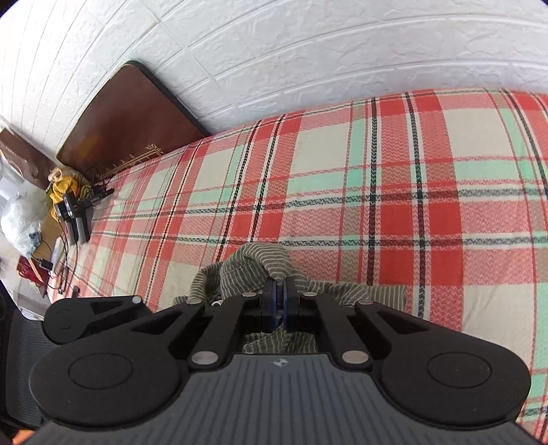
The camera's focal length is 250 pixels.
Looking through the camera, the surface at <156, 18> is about 0.270 m away.
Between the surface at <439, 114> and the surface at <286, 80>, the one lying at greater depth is the surface at <286, 80>.
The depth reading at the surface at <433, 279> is 0.191 m.
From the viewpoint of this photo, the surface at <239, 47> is 0.321 m away.
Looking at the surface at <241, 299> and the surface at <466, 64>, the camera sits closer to the surface at <241, 299>.
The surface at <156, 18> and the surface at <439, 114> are 0.429 m apart.
